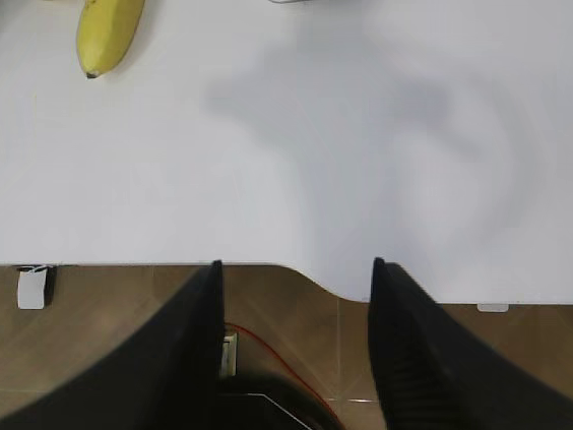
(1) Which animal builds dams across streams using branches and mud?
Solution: The beaver
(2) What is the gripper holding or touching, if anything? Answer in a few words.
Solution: Nothing
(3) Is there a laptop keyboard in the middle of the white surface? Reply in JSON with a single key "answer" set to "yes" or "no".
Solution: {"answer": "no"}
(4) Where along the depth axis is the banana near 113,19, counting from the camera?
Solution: 35.3 centimeters
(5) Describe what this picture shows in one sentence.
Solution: A dark gripper with two fingers points toward a mostly empty white table with a yellow banana near the top left, above a brown tiled floor with a red cable.
